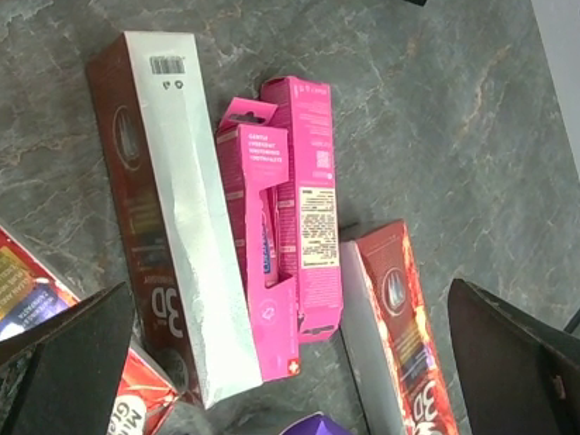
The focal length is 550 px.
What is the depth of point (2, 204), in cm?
27.9
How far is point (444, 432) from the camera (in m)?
0.431
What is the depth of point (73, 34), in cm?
31.0
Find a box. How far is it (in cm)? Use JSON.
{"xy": [144, 79], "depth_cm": 27.2}
